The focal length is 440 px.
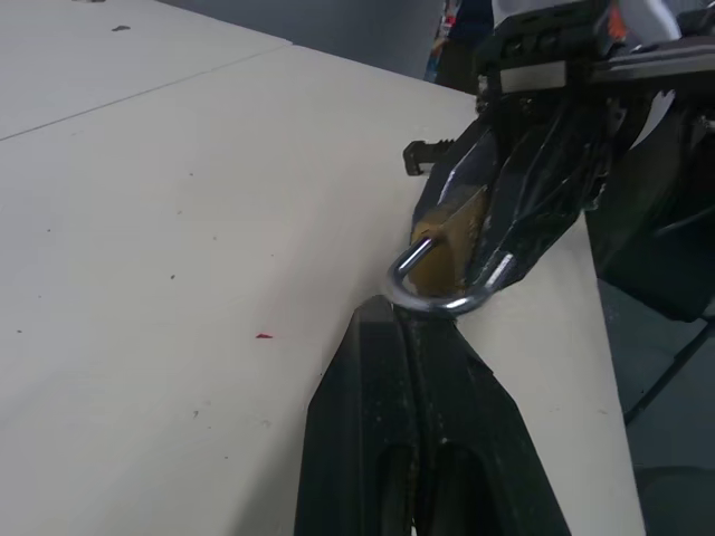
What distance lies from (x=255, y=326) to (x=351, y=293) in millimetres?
54

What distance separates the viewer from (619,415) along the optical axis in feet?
0.681

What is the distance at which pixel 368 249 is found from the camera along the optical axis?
26.0cm

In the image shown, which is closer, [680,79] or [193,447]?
[680,79]

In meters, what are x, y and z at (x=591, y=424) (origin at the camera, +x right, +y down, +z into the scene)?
(0.108, 0.072, 0.201)

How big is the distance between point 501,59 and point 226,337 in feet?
0.487

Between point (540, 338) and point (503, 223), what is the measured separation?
0.165m

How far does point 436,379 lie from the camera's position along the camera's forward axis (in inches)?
2.62

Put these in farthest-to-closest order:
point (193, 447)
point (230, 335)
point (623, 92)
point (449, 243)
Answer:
point (230, 335), point (193, 447), point (623, 92), point (449, 243)

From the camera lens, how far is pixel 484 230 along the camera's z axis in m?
0.097

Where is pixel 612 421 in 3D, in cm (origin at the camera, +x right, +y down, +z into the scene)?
(12.0, 7.1, 20.4)

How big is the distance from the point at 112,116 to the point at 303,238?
0.187 m

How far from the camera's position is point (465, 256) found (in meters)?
0.096

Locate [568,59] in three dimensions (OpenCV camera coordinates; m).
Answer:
(0.056, -0.056, 0.115)

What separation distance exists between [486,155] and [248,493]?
12.9 cm

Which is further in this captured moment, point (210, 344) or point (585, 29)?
point (210, 344)

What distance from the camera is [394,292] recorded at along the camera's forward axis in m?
0.086

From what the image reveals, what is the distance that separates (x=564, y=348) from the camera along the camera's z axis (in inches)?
9.25

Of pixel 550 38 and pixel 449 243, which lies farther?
pixel 550 38

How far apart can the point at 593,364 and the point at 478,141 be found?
0.549 feet

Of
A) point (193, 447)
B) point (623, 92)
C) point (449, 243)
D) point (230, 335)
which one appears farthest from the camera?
point (230, 335)

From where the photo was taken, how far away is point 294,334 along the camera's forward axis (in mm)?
200

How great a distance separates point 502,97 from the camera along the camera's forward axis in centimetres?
12.5
